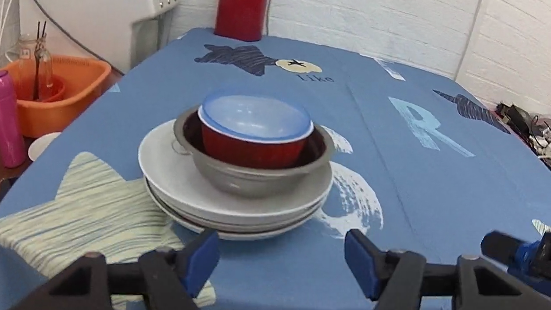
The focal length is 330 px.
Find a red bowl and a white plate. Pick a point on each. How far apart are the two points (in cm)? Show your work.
Red bowl: pixel (230, 150), depth ≈ 26.8 cm
White plate: pixel (174, 178), depth ≈ 27.8 cm
Difference in the image plane ≈ 5.9 cm
Depth difference = 27.8 - 26.8 = 1.0 cm
Distance = √(difference in the image plane² + depth difference²) = √(5.9² + 1.0²) = 6.0 cm
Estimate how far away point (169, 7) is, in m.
0.778
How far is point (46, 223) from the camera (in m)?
0.228
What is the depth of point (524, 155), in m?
0.581
